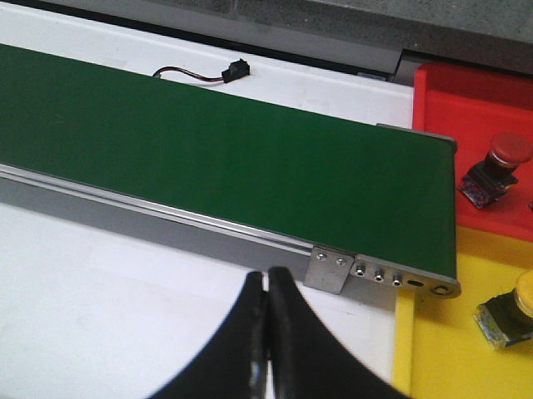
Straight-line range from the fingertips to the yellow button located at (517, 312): 27.2 cm.
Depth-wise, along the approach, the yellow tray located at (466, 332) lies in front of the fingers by 18.5 cm.
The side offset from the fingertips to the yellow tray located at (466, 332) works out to 17.1 cm to the right.
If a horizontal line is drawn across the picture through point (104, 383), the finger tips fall above it.
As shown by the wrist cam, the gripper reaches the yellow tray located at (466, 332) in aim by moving down.
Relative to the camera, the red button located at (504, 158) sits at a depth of 37.7 cm.
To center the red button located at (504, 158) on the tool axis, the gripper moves 21.9 cm to the right and 3.4 cm down.
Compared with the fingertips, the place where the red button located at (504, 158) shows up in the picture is higher.
